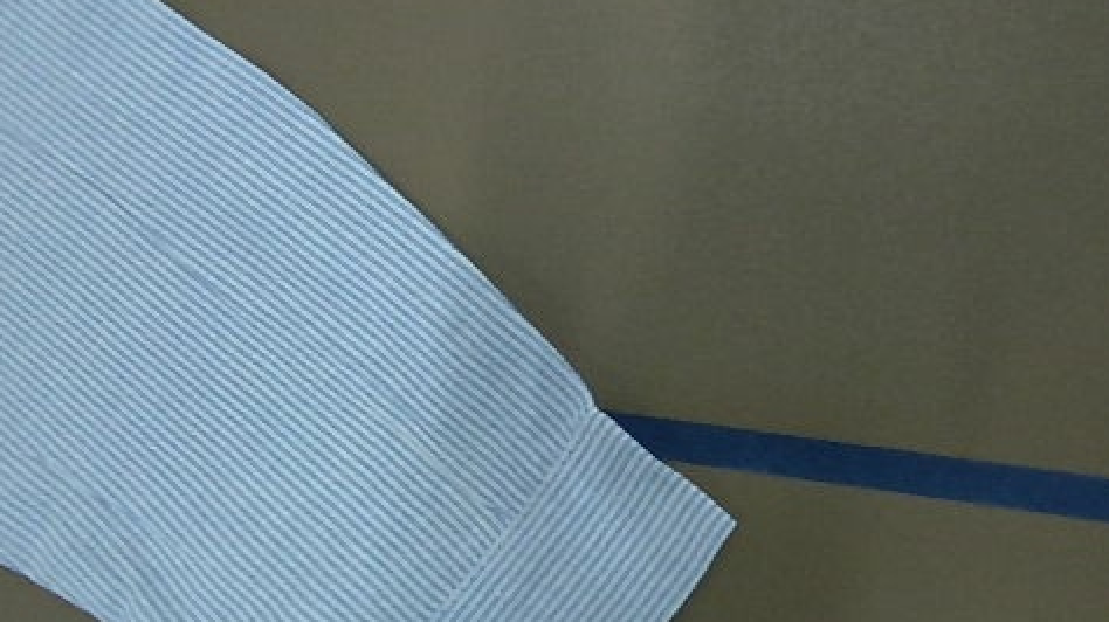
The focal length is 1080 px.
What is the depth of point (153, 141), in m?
0.282
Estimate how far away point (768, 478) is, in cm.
25.4
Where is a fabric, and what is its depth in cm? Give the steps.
Pixel: (162, 356)
Endpoints: (14, 570), (326, 126)
Apparent size = √((326 - 14)² + (570 - 126)²) = 543 px
Real size ≈ 14.3 cm
Distance from the camera = focal length · real size / apparent size = 1080 · 14.3 / 543 = 28.4 cm
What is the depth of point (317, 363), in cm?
27.2
